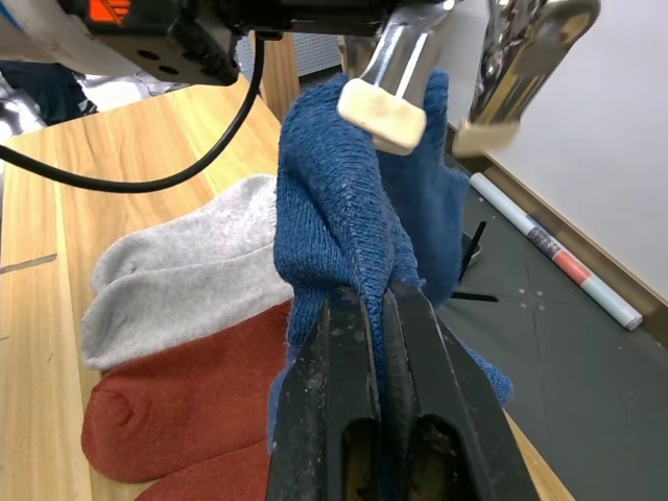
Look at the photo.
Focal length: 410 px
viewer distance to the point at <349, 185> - 9.8 centimetres
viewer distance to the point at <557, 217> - 114.5 centimetres
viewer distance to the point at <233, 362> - 29.5 centimetres
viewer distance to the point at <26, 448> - 26.6 centimetres
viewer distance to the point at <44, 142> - 51.1 centimetres
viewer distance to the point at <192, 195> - 42.5 centimetres
